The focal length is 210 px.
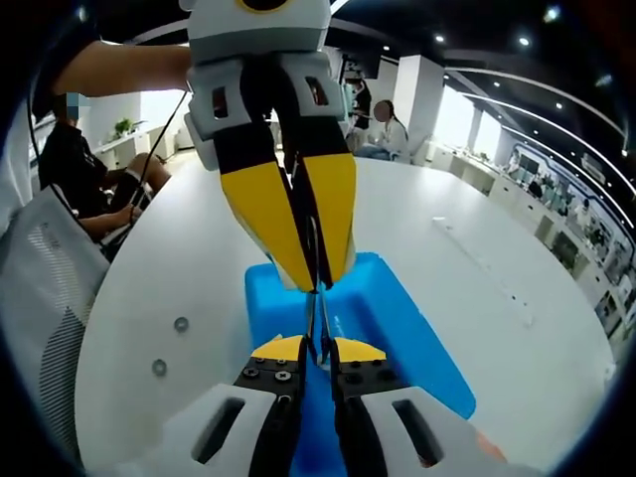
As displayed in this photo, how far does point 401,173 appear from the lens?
66.1 centimetres

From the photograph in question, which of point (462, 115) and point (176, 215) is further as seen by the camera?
point (462, 115)

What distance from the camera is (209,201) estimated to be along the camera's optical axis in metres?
0.345

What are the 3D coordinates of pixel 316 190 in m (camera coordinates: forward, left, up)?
(0.073, 0.001, 0.019)

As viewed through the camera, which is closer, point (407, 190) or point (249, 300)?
point (249, 300)

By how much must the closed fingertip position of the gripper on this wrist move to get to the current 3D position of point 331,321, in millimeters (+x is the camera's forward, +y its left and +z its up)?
(60, -6, -11)

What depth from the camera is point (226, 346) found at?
0.150 meters

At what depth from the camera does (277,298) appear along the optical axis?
181 mm

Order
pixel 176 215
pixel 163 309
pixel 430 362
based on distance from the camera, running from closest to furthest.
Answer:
pixel 430 362
pixel 163 309
pixel 176 215

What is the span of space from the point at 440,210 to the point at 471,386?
0.416m

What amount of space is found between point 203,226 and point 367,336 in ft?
0.875

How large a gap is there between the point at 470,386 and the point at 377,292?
145 mm

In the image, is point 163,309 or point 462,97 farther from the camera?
point 462,97

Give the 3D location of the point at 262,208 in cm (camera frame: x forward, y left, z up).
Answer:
(6.8, 1.9, 1.2)

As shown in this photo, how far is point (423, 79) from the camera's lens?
2.680 meters

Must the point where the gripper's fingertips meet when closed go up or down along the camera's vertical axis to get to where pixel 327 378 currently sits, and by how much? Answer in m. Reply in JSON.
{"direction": "down", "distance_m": 0.044}

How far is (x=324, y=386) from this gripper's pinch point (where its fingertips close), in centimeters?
4.9

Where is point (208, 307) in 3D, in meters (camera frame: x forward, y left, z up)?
(0.178, 0.109, -0.062)

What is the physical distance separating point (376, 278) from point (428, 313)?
0.276 feet

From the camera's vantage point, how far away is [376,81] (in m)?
3.119

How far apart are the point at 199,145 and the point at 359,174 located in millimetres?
534

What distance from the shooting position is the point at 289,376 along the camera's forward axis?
0.217 ft

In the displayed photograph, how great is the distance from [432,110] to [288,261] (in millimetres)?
4596

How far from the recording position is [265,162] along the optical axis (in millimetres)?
70

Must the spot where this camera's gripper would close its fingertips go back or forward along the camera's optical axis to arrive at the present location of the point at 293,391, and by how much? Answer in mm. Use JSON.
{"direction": "back", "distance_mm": 67}

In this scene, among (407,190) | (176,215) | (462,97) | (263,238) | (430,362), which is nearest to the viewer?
(263,238)

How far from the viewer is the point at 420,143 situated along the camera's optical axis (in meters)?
3.391
